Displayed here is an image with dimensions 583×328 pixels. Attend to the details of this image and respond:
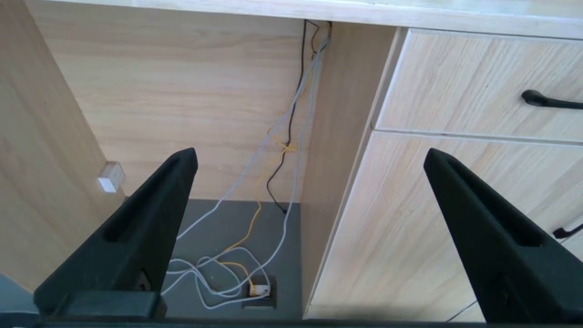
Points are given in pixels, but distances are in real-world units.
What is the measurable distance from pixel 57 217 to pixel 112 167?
26.2 centimetres

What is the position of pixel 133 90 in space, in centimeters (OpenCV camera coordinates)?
(-48.6, -25.0, 94.9)

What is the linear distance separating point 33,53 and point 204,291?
863mm

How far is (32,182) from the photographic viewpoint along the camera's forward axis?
825 mm

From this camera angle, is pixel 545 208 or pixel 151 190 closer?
pixel 151 190

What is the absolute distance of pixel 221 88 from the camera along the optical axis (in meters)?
0.94

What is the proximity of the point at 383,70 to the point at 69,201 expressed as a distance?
102.9 cm

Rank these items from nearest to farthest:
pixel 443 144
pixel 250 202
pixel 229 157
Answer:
pixel 443 144
pixel 229 157
pixel 250 202

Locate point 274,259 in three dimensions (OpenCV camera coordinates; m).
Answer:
(-0.061, 0.330, 1.158)

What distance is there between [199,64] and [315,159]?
0.43m

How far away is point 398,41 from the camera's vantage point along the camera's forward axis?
30.8 centimetres

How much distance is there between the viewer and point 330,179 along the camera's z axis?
0.63m

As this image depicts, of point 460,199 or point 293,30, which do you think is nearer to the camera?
point 460,199

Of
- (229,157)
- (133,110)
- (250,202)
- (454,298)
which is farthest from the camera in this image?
(250,202)

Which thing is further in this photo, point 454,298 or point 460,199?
point 454,298

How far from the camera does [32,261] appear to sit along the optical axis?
85.8cm

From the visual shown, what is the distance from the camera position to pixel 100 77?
919 millimetres

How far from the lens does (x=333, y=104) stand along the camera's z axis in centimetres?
64.6

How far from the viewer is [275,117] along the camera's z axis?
1.01 metres

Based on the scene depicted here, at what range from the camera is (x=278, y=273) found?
1.12 meters

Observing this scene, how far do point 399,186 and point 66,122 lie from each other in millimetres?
984

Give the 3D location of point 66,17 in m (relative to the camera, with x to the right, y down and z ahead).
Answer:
(-0.583, -0.400, 0.799)

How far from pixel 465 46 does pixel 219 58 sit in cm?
70.7
